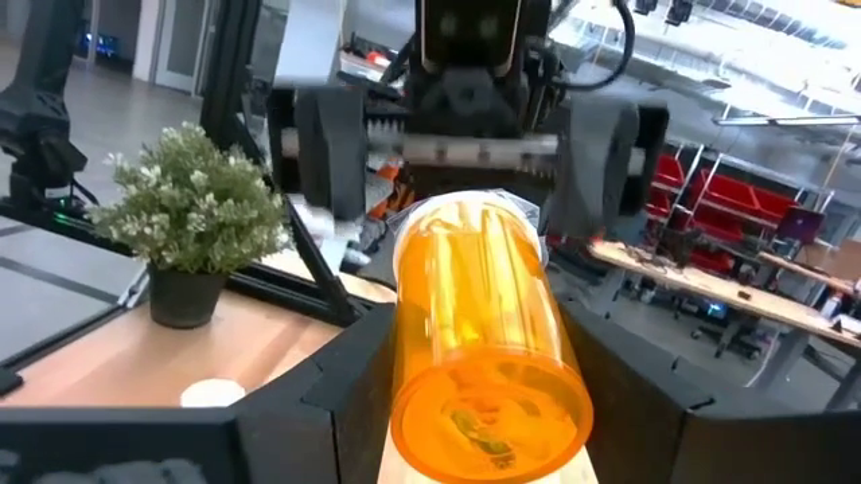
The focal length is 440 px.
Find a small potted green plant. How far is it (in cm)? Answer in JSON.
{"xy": [195, 217], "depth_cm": 40.1}
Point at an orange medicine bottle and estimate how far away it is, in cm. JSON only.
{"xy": [491, 405], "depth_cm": 8.2}
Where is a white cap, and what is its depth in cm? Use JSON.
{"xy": [217, 391], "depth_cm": 32.9}
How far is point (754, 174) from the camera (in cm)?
455.0
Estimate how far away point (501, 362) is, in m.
0.077
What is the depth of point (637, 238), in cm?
305.8
